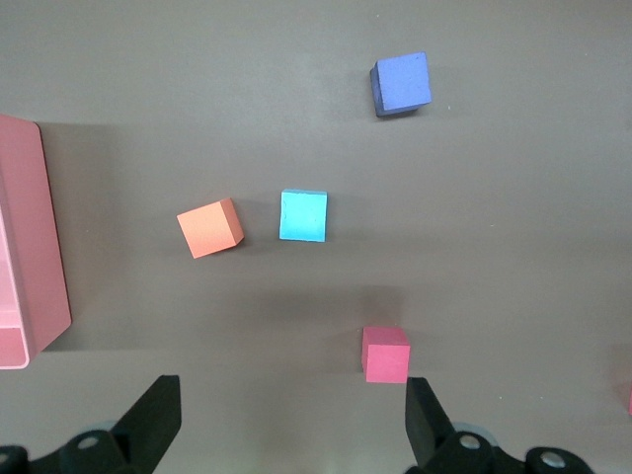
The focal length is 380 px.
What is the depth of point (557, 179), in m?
0.541
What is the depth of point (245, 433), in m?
0.625
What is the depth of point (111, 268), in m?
0.564
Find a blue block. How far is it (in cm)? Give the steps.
Location: (400, 81)
Endpoints: (372, 89), (428, 78)
Size in the image = sqrt((428 - 372)^2 + (89 - 78)^2) = 57 px
Actual size ≈ 6.9 cm
Distance from the camera = focal length * actual size / size in the image = 380 * 6.9 / 57 = 46.0 cm
